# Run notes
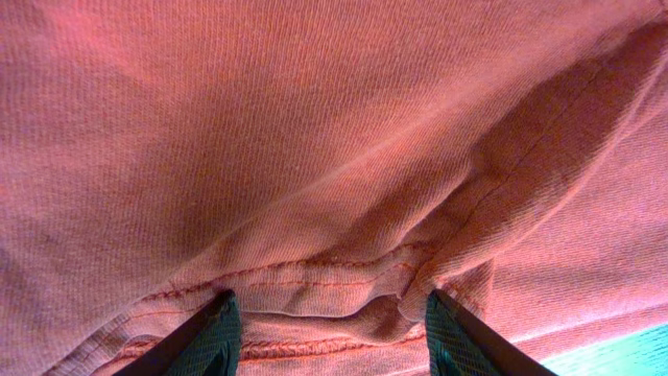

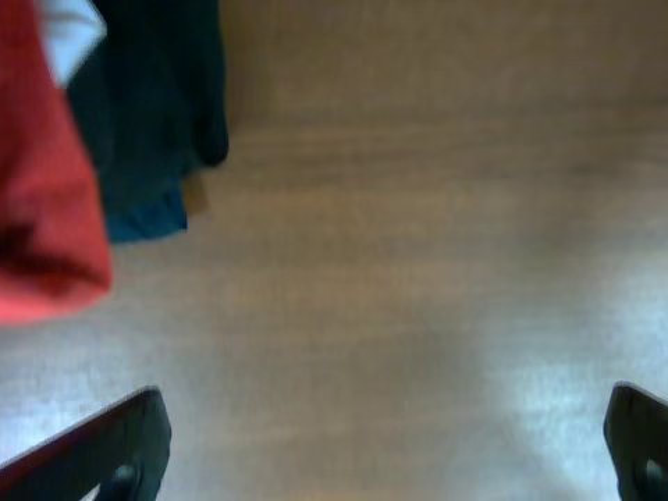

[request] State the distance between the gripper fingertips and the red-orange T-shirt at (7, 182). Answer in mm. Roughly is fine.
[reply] Approximately 137 mm
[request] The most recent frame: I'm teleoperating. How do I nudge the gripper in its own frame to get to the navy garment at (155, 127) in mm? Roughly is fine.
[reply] Left 109 mm, up 32 mm and forward 142 mm
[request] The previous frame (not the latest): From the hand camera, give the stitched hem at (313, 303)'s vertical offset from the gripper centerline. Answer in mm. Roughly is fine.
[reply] Up 3 mm
